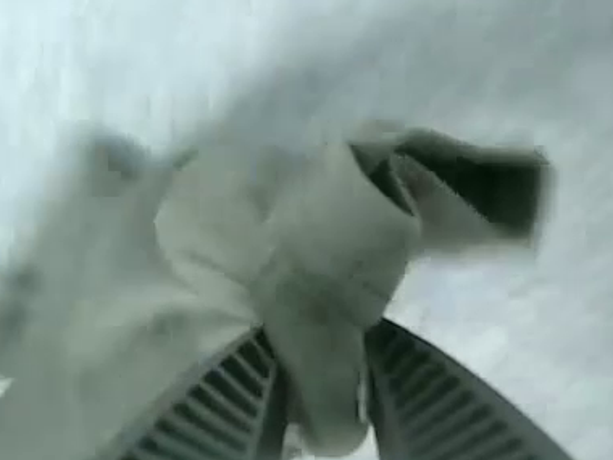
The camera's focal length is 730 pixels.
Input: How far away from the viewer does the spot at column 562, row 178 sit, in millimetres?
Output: Its depth is about 217 millimetres.
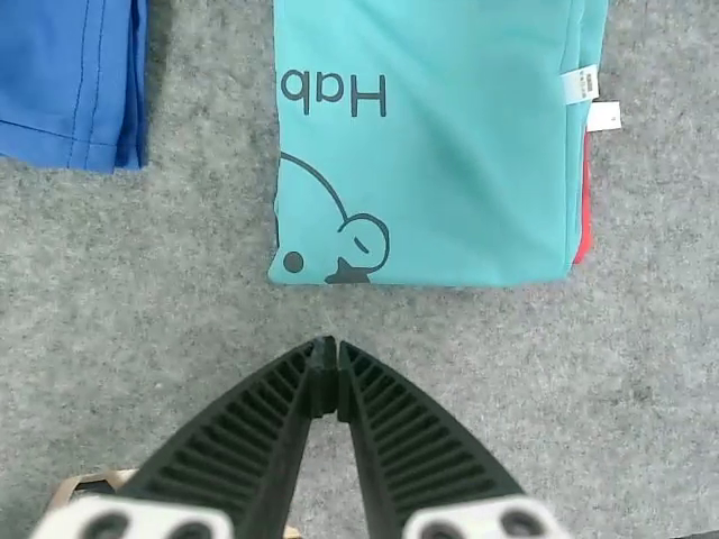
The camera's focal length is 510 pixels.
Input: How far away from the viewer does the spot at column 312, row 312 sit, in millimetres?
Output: Its depth is about 270 millimetres.
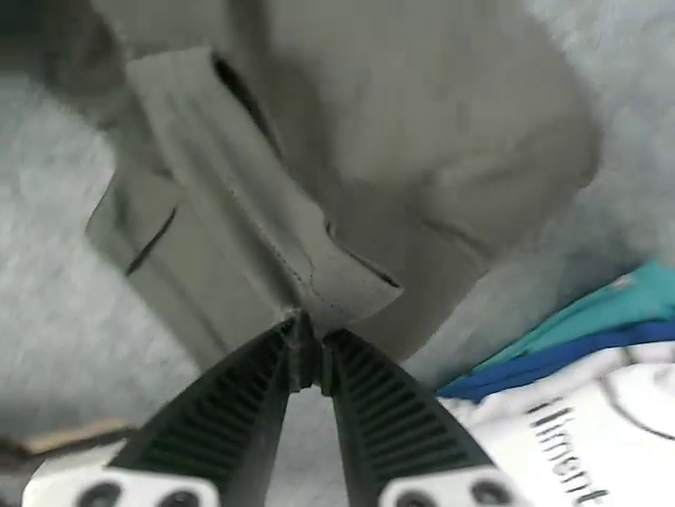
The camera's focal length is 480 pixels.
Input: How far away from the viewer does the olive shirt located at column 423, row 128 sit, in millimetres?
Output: Its depth is about 216 millimetres.
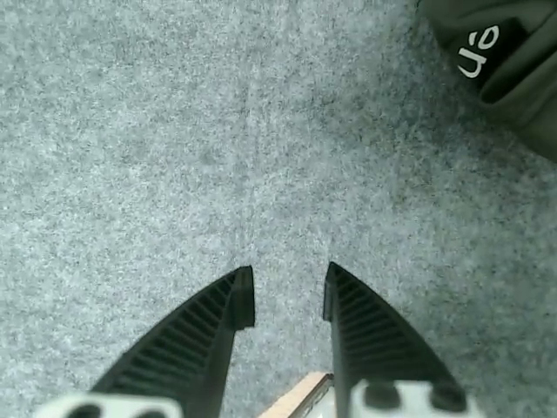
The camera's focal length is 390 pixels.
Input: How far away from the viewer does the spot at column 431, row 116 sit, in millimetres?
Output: Its depth is about 187 millimetres.
